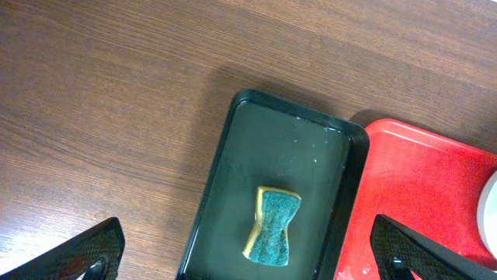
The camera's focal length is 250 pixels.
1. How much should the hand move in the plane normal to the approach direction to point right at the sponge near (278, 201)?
37 mm to the right, 137 mm down.
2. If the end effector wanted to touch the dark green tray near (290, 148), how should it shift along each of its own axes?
58 mm to the right, 92 mm down, 240 mm forward.
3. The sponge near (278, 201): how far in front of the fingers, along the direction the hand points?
181 mm.
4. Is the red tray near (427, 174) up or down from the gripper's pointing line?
Down.
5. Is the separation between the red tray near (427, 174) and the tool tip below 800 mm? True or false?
True.
